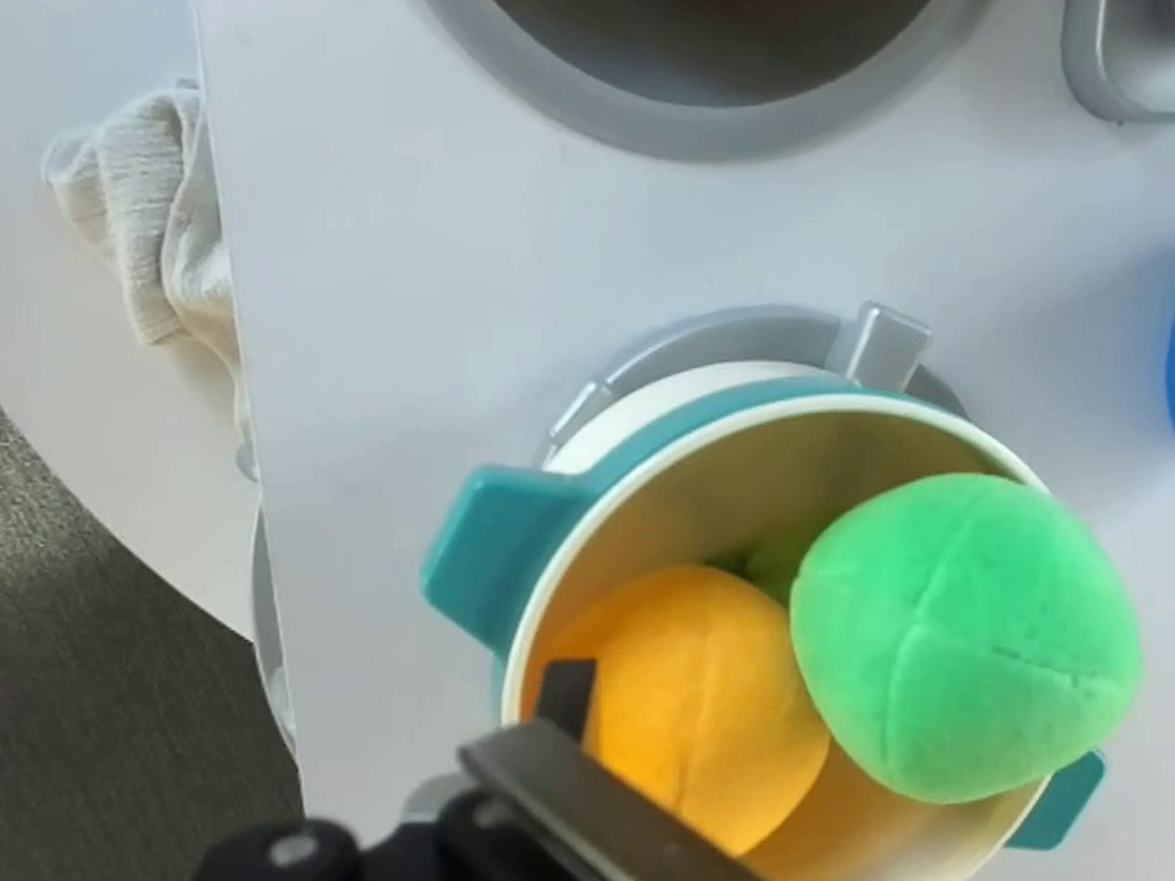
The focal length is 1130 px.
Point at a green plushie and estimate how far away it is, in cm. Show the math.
Pixel: (965, 645)
Opposite edges: (899, 486), (1029, 781)
Size in pixels = √((1029 - 899)² + (781 - 486)²) = 322 px
Real size ≈ 5.8 cm
Depth = focal length · real size / size in pixels = 1130 · 5.8 / 322 = 20.4 cm
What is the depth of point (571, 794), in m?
0.11
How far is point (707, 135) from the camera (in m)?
0.27
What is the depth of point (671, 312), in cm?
28.0
